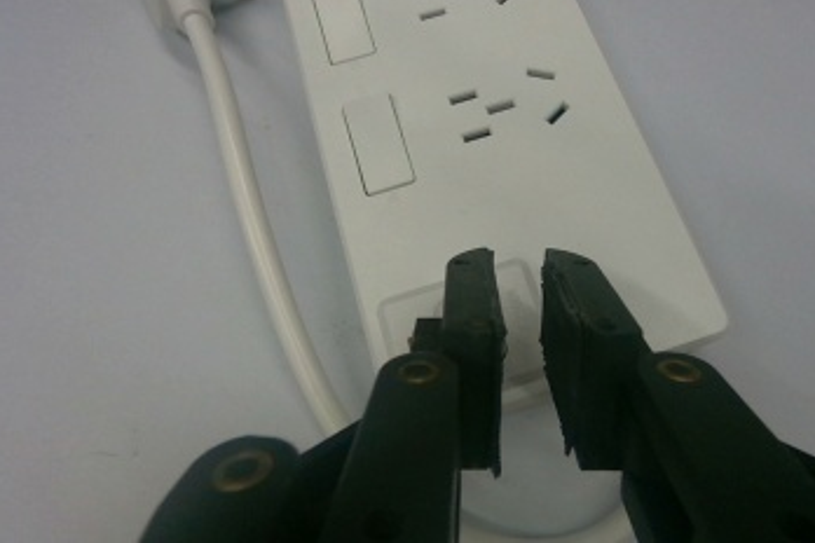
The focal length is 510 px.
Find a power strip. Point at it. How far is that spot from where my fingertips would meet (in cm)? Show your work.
Where the fingertips would meet: at (512, 291), depth ≈ 11.2 cm
Power strip: at (485, 150), depth ≈ 13.5 cm
Ahead = object depth - fingertip depth = 13.5 - 11.2 = 2.3 cm
Right of the fingertips ≈ -0.5 cm
Down from the fingertips ≈ -3.6 cm
Total distance = √(ahead² + right² + down²) = √(2.3² + (-0.5)² + (-3.6)²) = 4.3 cm
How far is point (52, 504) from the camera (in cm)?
13.6
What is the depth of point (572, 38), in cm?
14.5
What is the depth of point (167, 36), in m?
0.19
